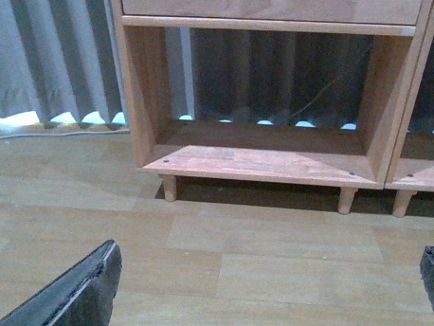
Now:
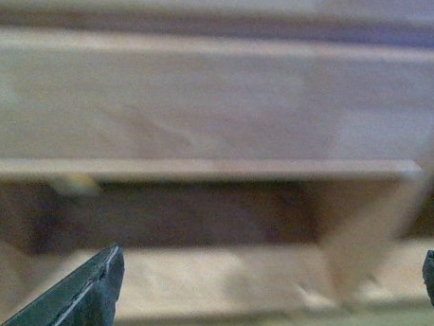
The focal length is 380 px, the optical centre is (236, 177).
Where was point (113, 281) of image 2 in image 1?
on the gripper
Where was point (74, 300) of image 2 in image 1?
on the gripper
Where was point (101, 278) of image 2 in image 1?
on the gripper
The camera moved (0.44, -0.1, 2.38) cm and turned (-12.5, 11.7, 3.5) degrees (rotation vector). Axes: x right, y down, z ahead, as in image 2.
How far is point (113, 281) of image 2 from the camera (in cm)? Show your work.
Match in image 1: it moves with the camera, so can't triangulate
Depth ≈ 9.5 cm
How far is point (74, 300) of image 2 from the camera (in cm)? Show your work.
Match in image 1: it moves with the camera, so can't triangulate
Depth ≈ 7.6 cm
